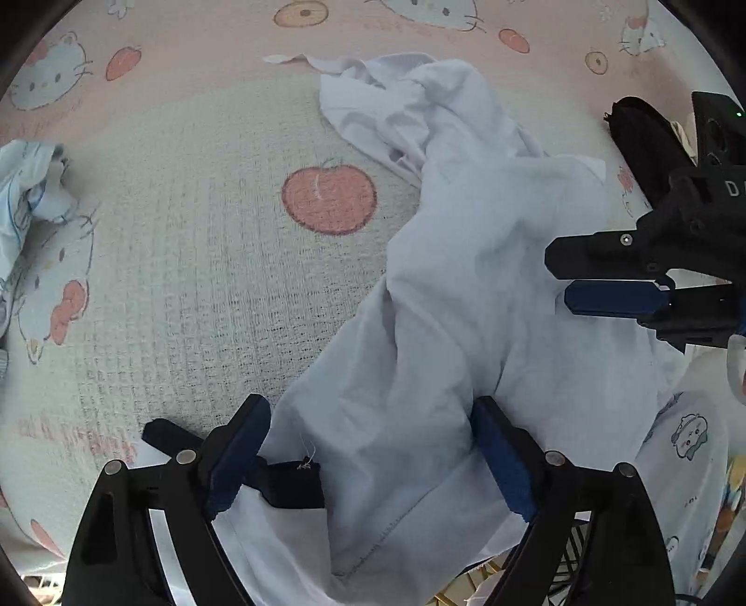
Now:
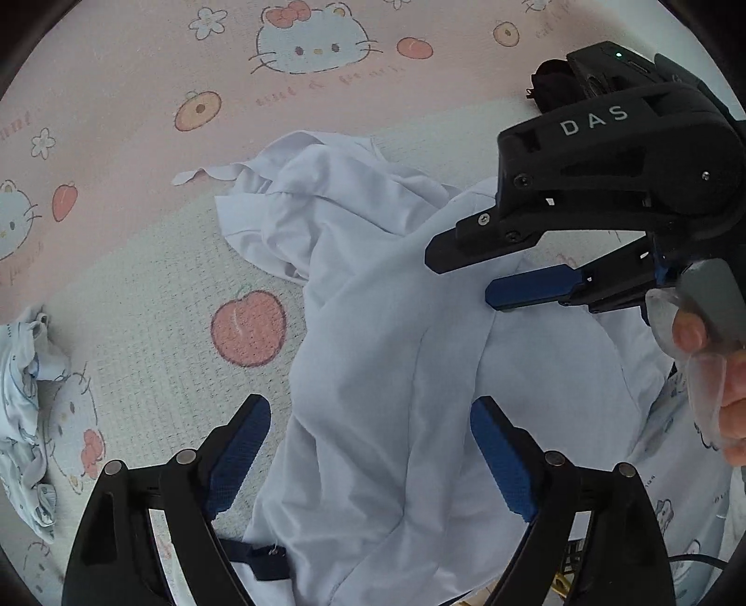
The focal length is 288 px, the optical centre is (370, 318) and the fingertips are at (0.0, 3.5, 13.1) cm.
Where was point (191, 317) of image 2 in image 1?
[260, 171]
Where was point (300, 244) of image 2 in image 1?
[417, 133]
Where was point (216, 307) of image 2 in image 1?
[294, 168]
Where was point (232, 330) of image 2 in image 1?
[309, 193]
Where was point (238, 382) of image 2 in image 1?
[303, 246]
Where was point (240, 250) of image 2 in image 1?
[338, 126]
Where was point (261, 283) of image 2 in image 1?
[355, 161]
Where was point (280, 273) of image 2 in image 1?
[382, 156]
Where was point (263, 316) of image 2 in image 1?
[351, 189]
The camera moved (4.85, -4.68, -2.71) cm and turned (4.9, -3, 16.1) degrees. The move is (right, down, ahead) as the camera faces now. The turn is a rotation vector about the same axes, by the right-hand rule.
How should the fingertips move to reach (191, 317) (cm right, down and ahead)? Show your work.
Same point in image 1: (260, 171)
Lens distortion: too large to triangulate
Estimated depth ~ 24.9 cm
Right of the camera ~ -17.9 cm
Down from the camera ~ -0.2 cm
Offset = (right, down, depth) - fingertips = (-17.9, -0.2, 24.9) - (0.0, 3.5, 13.1) = (-17.9, -3.7, 11.8) cm
Is that point where the fingertips would close? no
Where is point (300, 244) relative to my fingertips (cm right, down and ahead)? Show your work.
Same point in image 1: (417, 133)
Lens distortion: too large to triangulate
Estimated depth ~ 23.1 cm
Right of the camera ~ -5.9 cm
Down from the camera ~ -6.3 cm
Offset = (right, down, depth) - fingertips = (-5.9, -6.3, 23.1) - (0.0, 3.5, 13.1) = (-5.9, -9.8, 10.0) cm
Is that point where the fingertips would close? no
